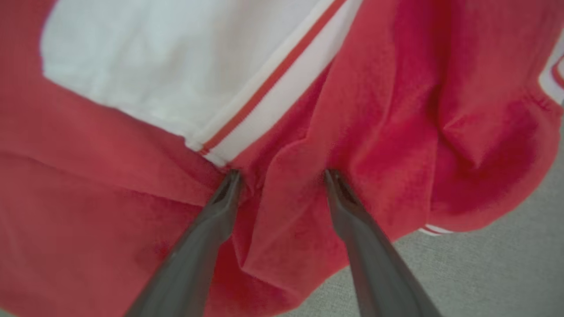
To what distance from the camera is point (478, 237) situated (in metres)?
0.118

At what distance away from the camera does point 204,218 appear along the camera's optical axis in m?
0.075

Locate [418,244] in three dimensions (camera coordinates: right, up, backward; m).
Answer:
(0.077, -0.052, -0.116)

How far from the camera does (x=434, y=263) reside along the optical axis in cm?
11.8

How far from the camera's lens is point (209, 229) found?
72 millimetres

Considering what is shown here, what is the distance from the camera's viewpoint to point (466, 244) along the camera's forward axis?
0.118 meters

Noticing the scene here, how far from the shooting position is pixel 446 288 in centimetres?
11.9

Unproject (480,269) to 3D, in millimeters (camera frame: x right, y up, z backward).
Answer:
(119, -70, -119)

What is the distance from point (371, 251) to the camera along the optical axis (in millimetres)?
65

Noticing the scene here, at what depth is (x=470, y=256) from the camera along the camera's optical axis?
0.388 ft

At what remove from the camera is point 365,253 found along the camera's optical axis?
0.066 metres
